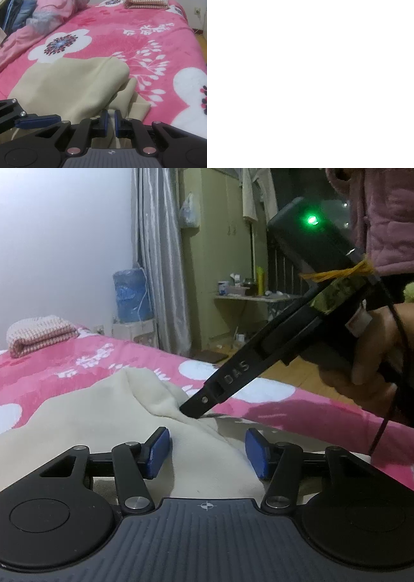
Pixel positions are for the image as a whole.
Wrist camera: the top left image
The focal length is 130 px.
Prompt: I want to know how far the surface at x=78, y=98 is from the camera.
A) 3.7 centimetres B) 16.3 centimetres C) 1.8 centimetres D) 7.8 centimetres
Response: B

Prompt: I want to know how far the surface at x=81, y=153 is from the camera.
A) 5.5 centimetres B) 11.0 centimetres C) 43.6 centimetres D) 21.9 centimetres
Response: A

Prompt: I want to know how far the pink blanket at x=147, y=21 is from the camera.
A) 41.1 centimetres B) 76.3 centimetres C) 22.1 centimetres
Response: A

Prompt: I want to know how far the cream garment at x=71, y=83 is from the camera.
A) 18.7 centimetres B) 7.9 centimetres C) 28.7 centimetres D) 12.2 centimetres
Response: A

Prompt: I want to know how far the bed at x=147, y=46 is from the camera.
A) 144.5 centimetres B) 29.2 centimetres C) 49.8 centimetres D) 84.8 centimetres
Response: B

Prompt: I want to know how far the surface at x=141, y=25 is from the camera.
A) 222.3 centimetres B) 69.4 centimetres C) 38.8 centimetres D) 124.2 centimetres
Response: C

